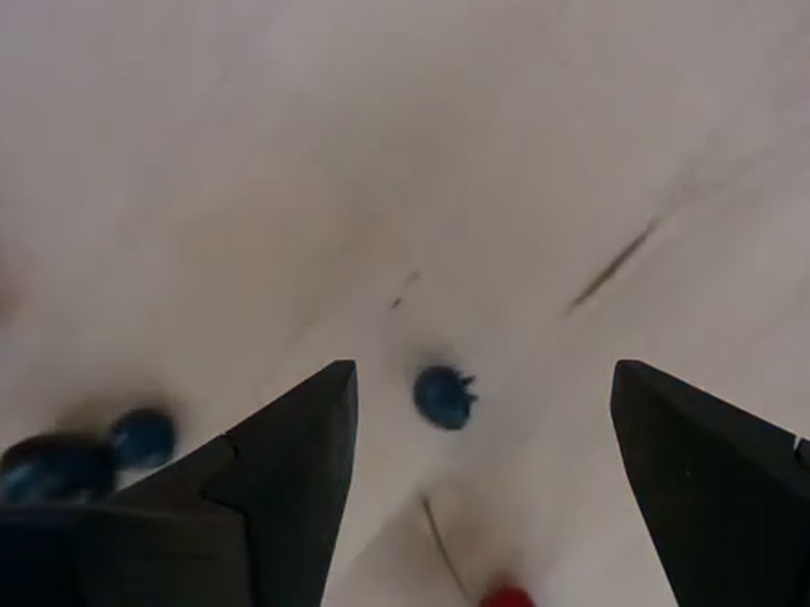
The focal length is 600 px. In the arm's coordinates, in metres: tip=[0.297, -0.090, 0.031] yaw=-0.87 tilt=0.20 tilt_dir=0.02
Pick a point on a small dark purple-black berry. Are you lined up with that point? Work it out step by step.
Small dark purple-black berry: at (443, 395)
Where the gripper would land: (429, 314)
Error right in the picture ≈ 0.004 m
Error up in the picture ≈ -0.023 m
Picture right, in the arm's axes = (cos(yaw), sin(yaw)) = (cos(-0.87), sin(-0.87)) = (0.645, -0.764)
Picture up, in the arm's axes = (-sin(yaw), cos(yaw)) = (0.764, 0.645)
Move = error right × picture right + error up × picture up = 0.004 × (0.645, -0.764) + (-0.023) × (0.764, 0.645) = (-0.015, -0.018) m
New position = tip + move = (0.297, -0.090) + (-0.015, -0.018) = (0.282, -0.108) m
Length of the move = √((-0.015)² + (-0.018)²) = 0.023 m
Lined up (within 0.02 m)? 0.023 ≥ 0.02, so no
